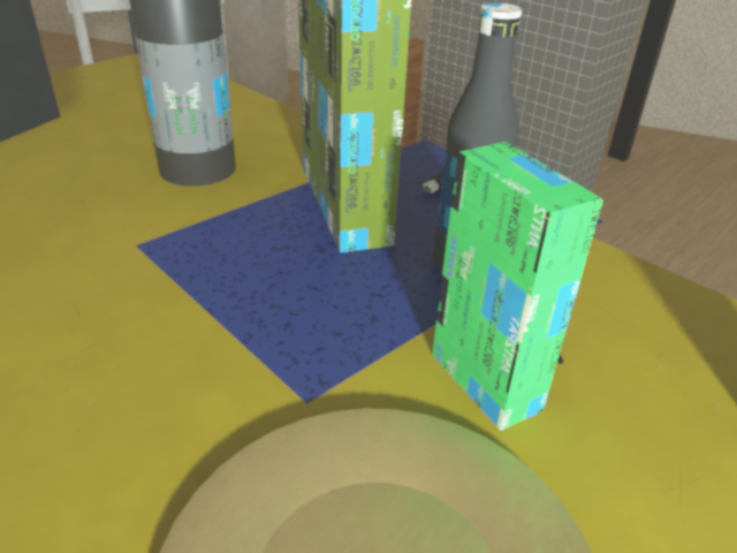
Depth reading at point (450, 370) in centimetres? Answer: 48.4 centimeters
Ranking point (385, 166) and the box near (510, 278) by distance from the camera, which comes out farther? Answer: Point (385, 166)
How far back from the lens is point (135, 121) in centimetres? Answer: 85.6 centimeters
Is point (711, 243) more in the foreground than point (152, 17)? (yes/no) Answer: No
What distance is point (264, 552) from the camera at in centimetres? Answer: 36.2 centimeters
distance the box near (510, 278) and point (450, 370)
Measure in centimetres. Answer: 12.2 centimeters
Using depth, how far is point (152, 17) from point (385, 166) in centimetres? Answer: 26.9 centimeters
